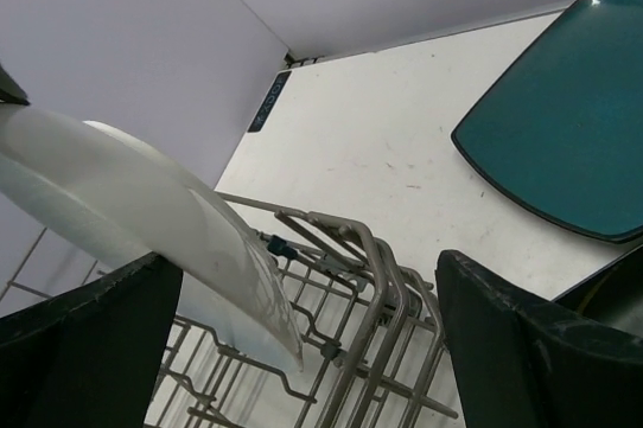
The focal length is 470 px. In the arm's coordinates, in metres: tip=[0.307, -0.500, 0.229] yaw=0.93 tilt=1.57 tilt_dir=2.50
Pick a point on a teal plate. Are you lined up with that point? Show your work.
Teal plate: pixel (589, 134)
Going straight down, the gripper lands at: (513, 405)
Offset right in the picture ≈ 0.096 m
Offset up in the picture ≈ 0.167 m
Picture right, in the arm's axes = (cos(yaw), sin(yaw)) = (cos(0.93), sin(0.93)) = (0.598, 0.802)
Picture up, in the arm's axes = (-sin(yaw), cos(yaw)) = (-0.802, 0.598)
Move = offset right × picture right + offset up × picture up = 0.096 × (0.598, 0.802) + 0.167 × (-0.802, 0.598) = (-0.077, 0.177) m
Goal = tip + move = (0.307, -0.500) + (-0.077, 0.177) = (0.230, -0.323) m
Distance to move = √((-0.077)² + 0.177²) = 0.193 m
Lined up (within 0.02 m)? 0.193 ≥ 0.02, so no
